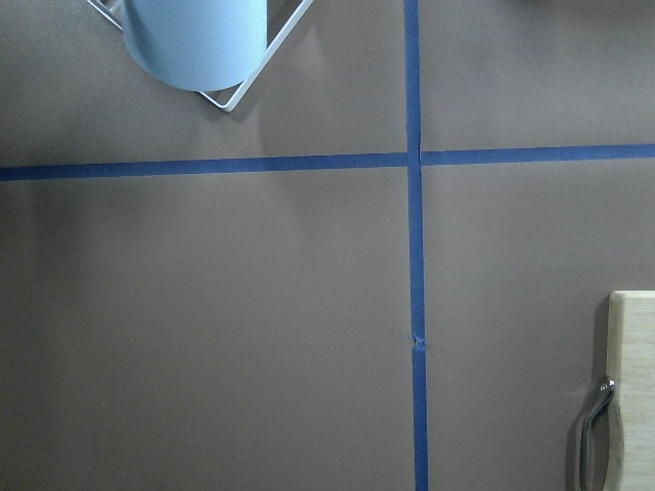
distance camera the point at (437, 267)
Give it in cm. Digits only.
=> 34.7
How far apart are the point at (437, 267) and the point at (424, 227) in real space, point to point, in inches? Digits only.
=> 1.2
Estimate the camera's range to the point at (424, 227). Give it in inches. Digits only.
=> 13.6
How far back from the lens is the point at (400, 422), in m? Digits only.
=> 0.354
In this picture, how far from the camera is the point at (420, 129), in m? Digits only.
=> 0.341
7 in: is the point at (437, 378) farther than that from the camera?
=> yes
